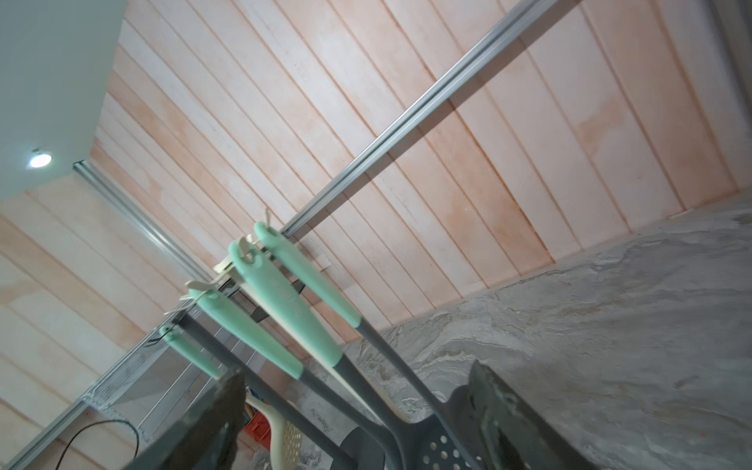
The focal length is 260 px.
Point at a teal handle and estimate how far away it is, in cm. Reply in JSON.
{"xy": [275, 242], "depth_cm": 19.4}
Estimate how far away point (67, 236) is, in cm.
74.5
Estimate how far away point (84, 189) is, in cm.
81.9
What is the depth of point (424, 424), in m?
0.249
